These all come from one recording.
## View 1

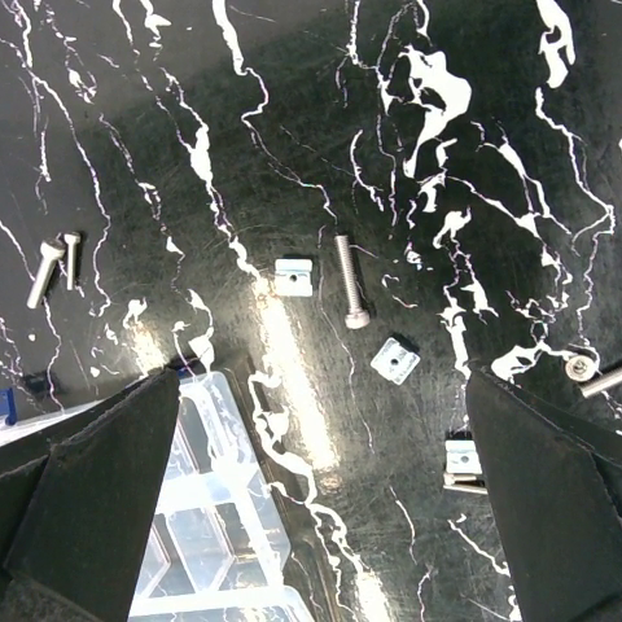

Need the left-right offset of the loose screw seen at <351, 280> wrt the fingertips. Right by 1.5 centimeters.
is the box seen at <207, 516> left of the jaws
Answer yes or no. Yes.
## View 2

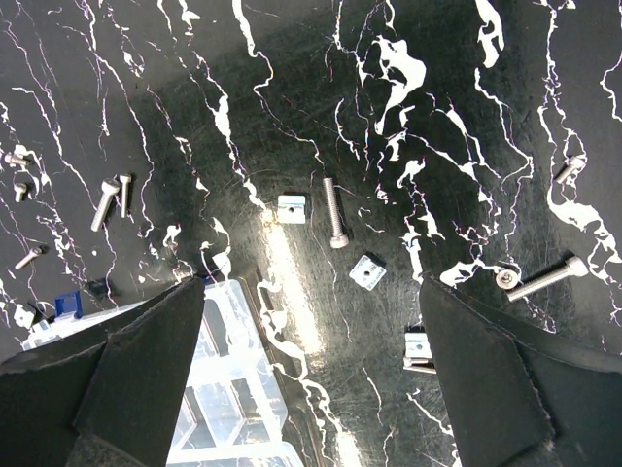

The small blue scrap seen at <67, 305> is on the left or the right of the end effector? Left.
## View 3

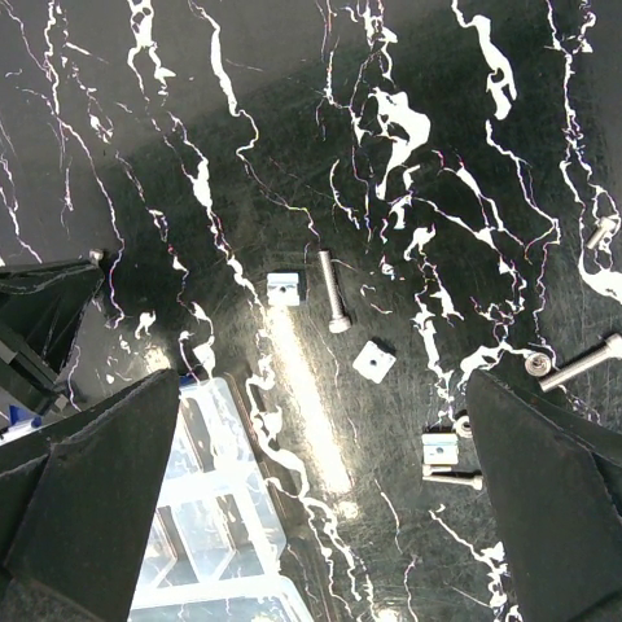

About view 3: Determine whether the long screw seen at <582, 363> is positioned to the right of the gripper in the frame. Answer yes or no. Yes.
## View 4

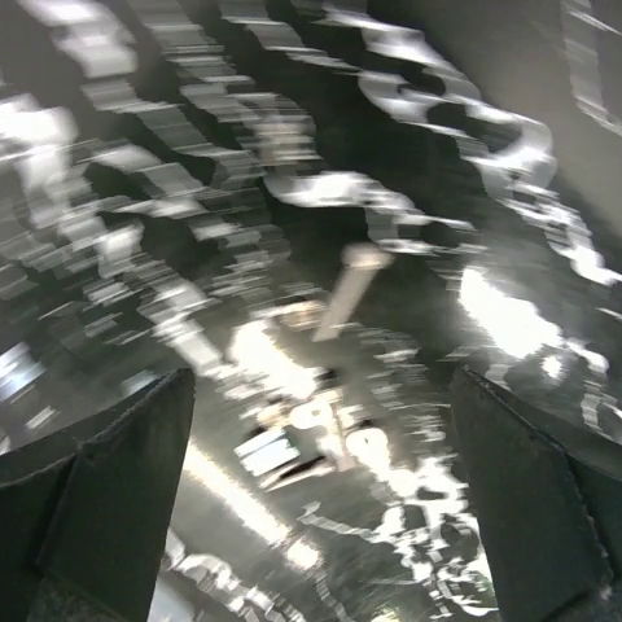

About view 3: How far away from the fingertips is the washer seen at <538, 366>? 17.8 centimeters.
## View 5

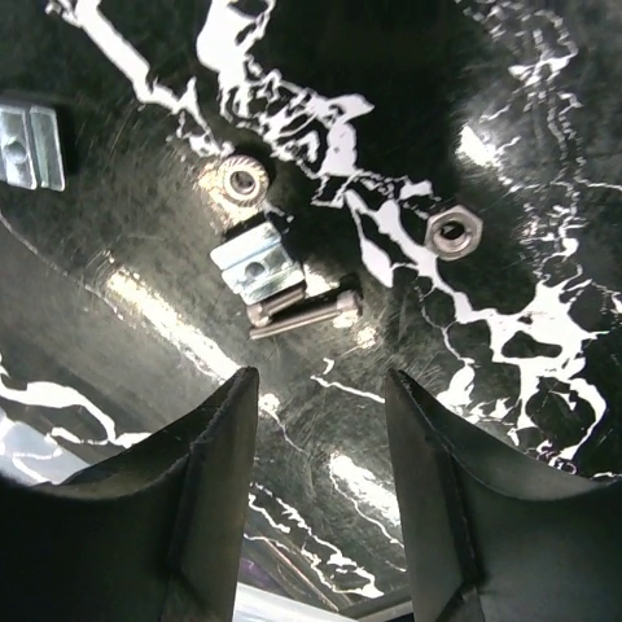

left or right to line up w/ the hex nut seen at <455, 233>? Right.
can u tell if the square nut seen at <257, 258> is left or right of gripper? Left.
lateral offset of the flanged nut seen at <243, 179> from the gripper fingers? Left by 2.0 centimeters.
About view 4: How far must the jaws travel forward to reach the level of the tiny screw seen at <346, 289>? 7.9 centimeters.
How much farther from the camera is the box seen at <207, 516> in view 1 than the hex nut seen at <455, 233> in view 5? 18.4 centimeters.
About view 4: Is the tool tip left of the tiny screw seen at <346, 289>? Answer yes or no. Yes.
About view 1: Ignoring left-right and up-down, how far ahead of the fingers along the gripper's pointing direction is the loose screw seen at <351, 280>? 10.3 centimeters.
